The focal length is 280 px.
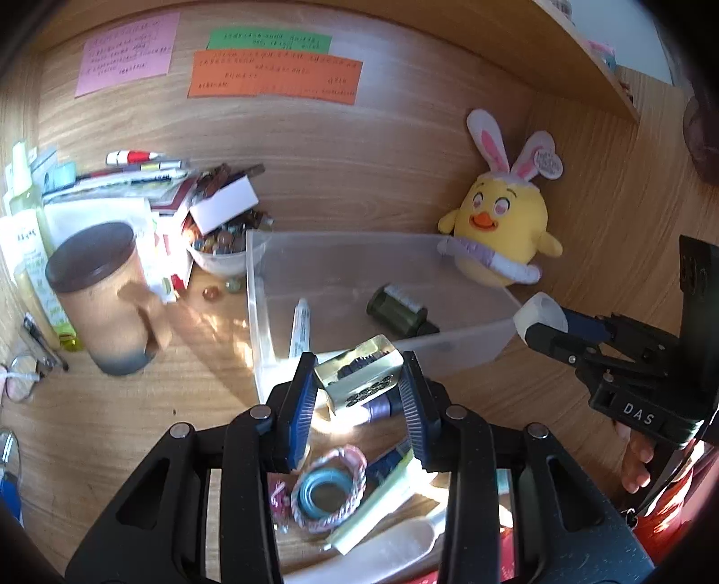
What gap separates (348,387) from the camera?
10.2 centimetres

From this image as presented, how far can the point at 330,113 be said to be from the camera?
0.974ft

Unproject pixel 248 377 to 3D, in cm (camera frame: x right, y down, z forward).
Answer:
(-9.7, 7.5, 21.9)

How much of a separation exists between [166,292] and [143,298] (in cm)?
12.2

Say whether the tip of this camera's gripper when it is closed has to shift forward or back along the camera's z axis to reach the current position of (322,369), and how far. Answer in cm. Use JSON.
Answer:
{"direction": "back", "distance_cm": 2.2}

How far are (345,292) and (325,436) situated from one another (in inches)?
7.02

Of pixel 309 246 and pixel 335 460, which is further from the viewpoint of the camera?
pixel 309 246

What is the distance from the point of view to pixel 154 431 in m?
0.152

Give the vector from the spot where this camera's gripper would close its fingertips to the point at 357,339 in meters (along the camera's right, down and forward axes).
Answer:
(-0.002, 0.014, 0.146)

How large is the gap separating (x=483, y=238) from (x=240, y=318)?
32.7 centimetres

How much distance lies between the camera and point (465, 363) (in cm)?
25.9

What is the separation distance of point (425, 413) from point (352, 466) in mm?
124

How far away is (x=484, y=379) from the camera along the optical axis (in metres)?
0.265

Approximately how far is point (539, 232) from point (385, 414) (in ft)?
1.061

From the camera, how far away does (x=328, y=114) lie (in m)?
0.297

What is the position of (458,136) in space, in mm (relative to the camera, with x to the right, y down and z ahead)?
(156, -244, 367)

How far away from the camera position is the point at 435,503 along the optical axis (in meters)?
0.158

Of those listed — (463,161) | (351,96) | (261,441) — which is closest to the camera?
(261,441)

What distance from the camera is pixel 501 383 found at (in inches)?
10.39

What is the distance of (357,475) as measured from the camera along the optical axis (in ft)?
0.509

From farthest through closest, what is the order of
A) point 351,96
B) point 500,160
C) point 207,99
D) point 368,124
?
point 500,160 > point 368,124 > point 351,96 > point 207,99

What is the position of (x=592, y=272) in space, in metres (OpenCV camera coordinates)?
(0.348, -0.029, 0.305)

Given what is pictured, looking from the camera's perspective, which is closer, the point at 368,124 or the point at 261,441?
the point at 261,441

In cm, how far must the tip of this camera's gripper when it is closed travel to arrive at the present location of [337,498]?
11.4

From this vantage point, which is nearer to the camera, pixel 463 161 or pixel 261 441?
pixel 261 441

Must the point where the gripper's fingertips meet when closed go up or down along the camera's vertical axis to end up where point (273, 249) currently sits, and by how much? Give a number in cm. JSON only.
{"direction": "up", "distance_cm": 7.8}

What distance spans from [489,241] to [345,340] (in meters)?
0.239
